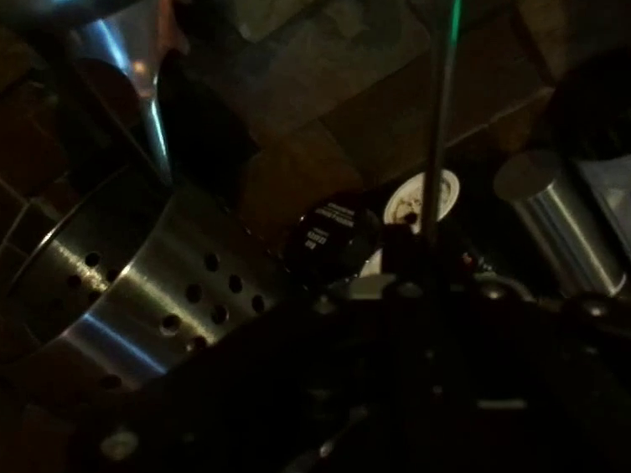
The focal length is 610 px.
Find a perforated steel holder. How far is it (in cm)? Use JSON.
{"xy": [148, 275], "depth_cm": 23.1}
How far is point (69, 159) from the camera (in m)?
0.320
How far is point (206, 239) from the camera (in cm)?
25.2
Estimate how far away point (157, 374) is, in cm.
24.3
